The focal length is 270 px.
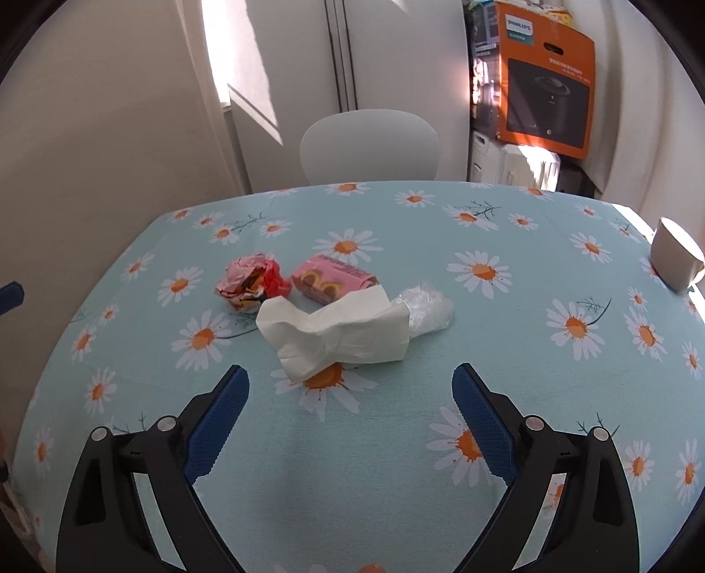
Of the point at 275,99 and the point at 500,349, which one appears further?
the point at 275,99

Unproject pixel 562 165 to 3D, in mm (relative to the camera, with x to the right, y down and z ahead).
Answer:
(855, -509, 722)

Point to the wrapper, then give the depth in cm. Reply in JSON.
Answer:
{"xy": [250, 282], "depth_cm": 19.2}

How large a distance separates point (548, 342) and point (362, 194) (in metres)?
0.290

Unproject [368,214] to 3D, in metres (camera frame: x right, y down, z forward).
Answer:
(0.026, -0.093, 0.307)

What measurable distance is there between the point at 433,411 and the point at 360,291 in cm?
8.5

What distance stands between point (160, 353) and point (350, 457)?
177 millimetres

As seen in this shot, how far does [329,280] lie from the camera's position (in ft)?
0.614

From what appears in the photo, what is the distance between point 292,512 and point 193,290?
0.222 meters

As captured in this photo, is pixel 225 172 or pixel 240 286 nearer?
pixel 240 286

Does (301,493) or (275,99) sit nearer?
(301,493)

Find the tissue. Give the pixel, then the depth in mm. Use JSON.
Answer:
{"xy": [339, 334], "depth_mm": 133}

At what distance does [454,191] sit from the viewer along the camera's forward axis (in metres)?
0.338

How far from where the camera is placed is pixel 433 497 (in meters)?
0.104

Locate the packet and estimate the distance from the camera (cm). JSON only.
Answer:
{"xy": [333, 278], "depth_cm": 18.7}

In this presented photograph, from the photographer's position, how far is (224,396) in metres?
0.088

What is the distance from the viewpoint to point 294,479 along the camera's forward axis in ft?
0.390

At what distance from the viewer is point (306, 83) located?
2.677 ft

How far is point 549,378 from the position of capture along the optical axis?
137 mm

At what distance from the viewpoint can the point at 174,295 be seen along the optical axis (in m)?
0.243
